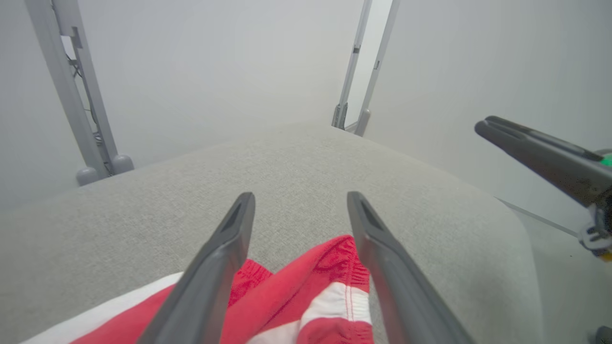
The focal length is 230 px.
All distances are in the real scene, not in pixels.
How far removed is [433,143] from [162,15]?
97.0 cm

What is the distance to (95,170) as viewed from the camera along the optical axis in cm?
48.9

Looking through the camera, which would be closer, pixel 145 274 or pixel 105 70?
pixel 145 274

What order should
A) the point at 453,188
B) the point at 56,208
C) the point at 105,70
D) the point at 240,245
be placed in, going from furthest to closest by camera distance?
the point at 105,70 → the point at 453,188 → the point at 56,208 → the point at 240,245

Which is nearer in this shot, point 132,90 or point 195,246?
point 195,246

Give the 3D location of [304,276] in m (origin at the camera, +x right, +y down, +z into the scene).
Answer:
(-0.001, 0.059, 0.147)

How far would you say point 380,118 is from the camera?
3.470 ft

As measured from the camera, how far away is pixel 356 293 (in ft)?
0.508

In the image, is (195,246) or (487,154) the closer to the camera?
(195,246)

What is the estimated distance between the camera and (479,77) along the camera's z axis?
2.552ft

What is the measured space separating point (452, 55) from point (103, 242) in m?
1.048

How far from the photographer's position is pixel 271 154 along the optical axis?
1.257 ft

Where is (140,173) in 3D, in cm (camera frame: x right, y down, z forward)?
(-21.3, -1.3, 29.7)

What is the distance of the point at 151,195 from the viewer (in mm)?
258

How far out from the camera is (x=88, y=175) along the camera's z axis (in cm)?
47.5

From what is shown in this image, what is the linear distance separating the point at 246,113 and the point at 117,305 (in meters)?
0.695

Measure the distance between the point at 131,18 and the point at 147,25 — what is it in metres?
0.031

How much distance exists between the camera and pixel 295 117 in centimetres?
95.9

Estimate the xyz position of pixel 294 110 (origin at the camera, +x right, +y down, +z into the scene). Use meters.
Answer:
(-0.048, -0.290, 0.935)

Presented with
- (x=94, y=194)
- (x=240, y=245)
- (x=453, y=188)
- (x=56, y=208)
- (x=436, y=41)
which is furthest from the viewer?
(x=436, y=41)

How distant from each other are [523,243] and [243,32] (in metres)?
0.750

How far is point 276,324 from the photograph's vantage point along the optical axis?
0.132 meters

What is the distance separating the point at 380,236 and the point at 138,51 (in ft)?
2.009
